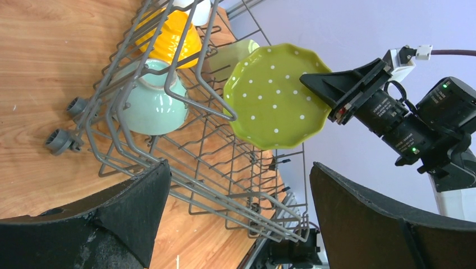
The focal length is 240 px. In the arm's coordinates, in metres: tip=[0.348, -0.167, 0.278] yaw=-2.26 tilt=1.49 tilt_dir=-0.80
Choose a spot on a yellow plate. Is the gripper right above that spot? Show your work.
Yellow plate: at (282, 111)
Going straight down, the gripper lands at: (54, 218)
Offset right in the image ≈ 0.191 m
Offset up in the image ≈ 0.183 m
Image right, in the arm's axes = (cos(yaw), sin(yaw)) = (cos(-2.26), sin(-2.26)) = (-0.636, -0.772)
Image up, in the arm's axes = (-sin(yaw), cos(yaw)) = (0.772, -0.636)
Move = offset right × image right + offset up × image up = 0.191 × (-0.636, -0.772) + 0.183 × (0.772, -0.636) = (0.020, -0.264) m
Target = tip + move = (0.348, -0.167) + (0.020, -0.264) = (0.368, -0.431) m
Length of the move = √(0.020² + (-0.264)²) = 0.265 m
Lined up (within 0.02 m)? 0.265 ≥ 0.02, so no
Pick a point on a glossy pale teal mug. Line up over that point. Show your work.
Glossy pale teal mug: at (156, 113)
Going straight down, the gripper lands at: (54, 218)
Offset right in the image ≈ 0.035 m
Offset up in the image ≈ 0.130 m
Image right, in the arm's axes = (cos(yaw), sin(yaw)) = (cos(-2.26), sin(-2.26)) = (-0.636, -0.772)
Image up, in the arm's axes = (-sin(yaw), cos(yaw)) = (0.772, -0.636)
Move = offset right × image right + offset up × image up = 0.035 × (-0.636, -0.772) + 0.130 × (0.772, -0.636) = (0.078, -0.110) m
Target = tip + move = (0.348, -0.167) + (0.078, -0.110) = (0.426, -0.277) m
Length of the move = √(0.078² + (-0.110)²) = 0.135 m
Lined up before the move (within 0.02 m)? 0.135 ≥ 0.02, so no
